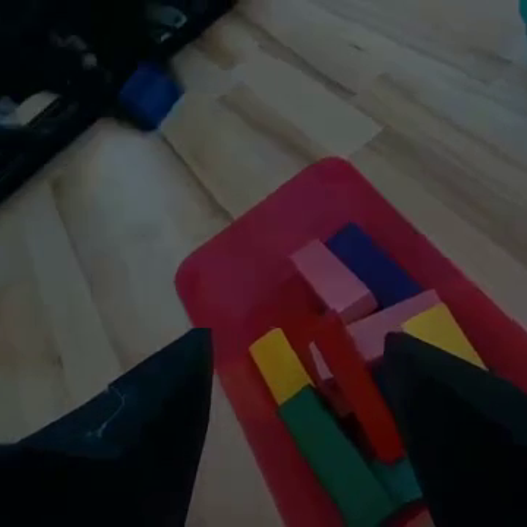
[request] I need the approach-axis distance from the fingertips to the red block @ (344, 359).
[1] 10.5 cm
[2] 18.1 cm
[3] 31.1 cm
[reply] 1
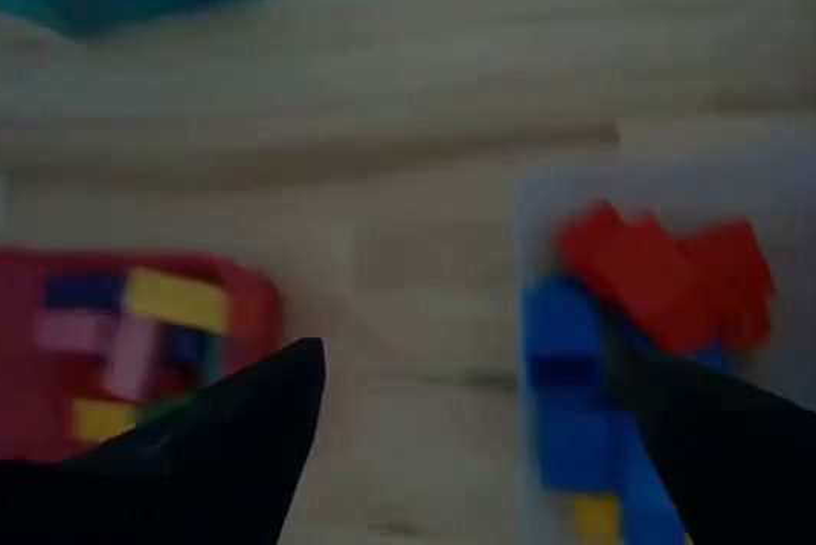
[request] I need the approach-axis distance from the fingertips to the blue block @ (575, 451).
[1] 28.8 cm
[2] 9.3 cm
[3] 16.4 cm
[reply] 2
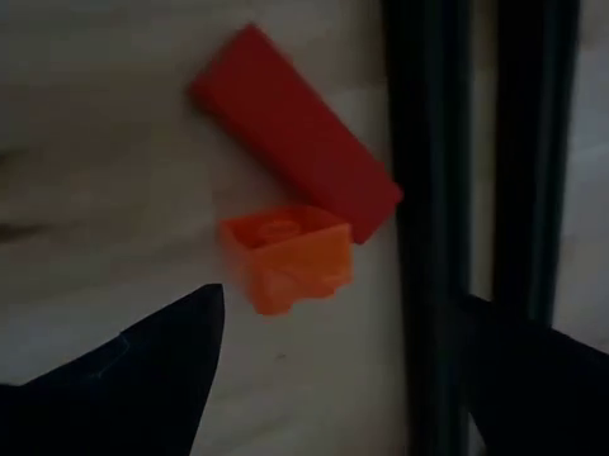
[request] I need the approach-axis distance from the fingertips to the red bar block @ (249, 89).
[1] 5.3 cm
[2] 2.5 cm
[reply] 2
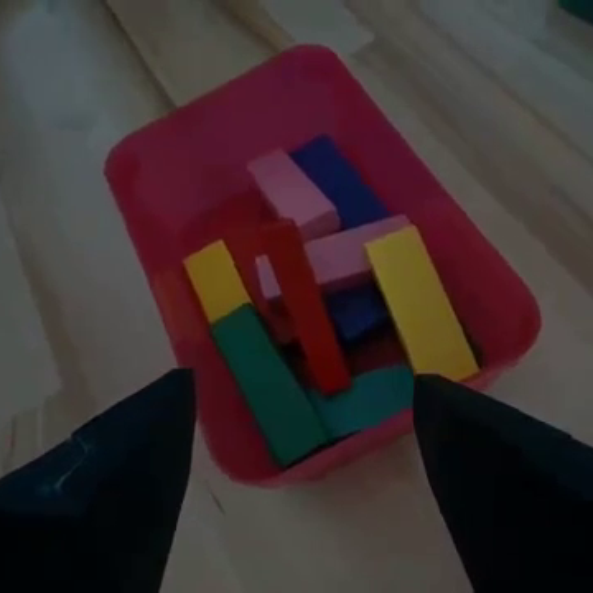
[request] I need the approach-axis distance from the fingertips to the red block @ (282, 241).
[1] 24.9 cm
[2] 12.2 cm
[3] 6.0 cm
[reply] 2
